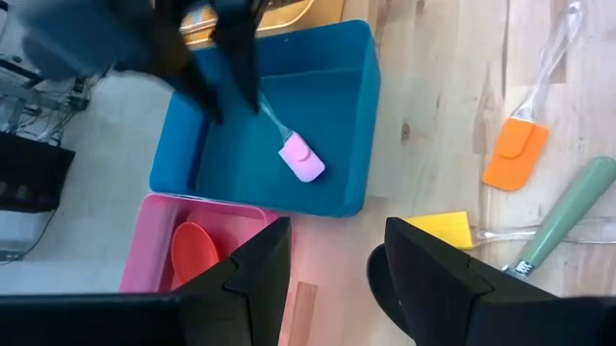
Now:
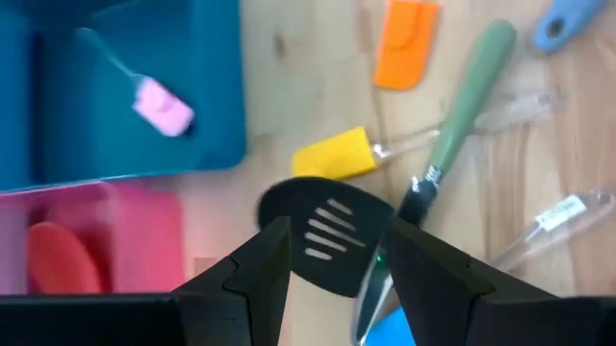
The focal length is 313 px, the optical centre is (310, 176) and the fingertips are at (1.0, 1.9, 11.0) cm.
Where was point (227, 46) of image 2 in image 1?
[368, 128]
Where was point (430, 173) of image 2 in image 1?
[520, 265]
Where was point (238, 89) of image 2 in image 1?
[366, 159]
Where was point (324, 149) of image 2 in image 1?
[429, 221]
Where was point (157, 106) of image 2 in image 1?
[297, 155]
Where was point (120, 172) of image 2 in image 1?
[256, 200]
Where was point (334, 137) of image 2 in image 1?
[439, 214]
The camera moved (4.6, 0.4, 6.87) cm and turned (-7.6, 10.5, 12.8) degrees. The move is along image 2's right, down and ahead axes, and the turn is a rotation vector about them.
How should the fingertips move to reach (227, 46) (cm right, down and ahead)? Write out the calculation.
Same point in image 1: (368, 128)
Lens distortion: small
Without the rotation = (368, 128) rotated by (7.6, -10.5, -12.8) degrees = (294, 80)
Disparity in x = 294 − 227 = 67 px
Pixels from centre = 294 − 310 = -16 px
Depth = (focal length × move right − pixels from centre × move ahead) / disparity = (313 × 4.6 − (-16) × 6.87) / 67 = (1439.8 − (-109.92)) / 67 = 1549.72 / 67 = 23.1 cm
Right of the camera = (x − centre x) × depth / focal length = (227 − 310) × 23.1 / 313 = -6.1 cm
Down from the camera = (y − centre y) × depth / focal length = (46 − 176) × 23.1 / 313 = -9.6 cm
From the fingertips = (right, down, depth) − fingertips = (-6.1, -9.6, 23.1) − (1.0, 1.9, 11.0) = (-7.1, -11.5, 12.1) cm
Is that point where the fingertips would close? no
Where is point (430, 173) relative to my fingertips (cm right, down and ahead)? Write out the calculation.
Same point in image 1: (520, 265)
Lens distortion: small, but the parallax is too slight for a reliable depth
Depth by eye ≈ 19.8 cm
Right of the camera = (x − centre x) × depth / focal length = (430 − 310) × 19.8 / 313 = 7.6 cm
Down from the camera = (y − centre y) × depth / focal length = (173 − 176) × 19.8 / 313 = -0.2 cm
From the fingertips = (right, down, depth) − fingertips = (7.6, -0.2, 19.8) − (1.0, 1.9, 11.0) = (6.6, -2.1, 8.8) cm
Is that point where the fingertips would close? no
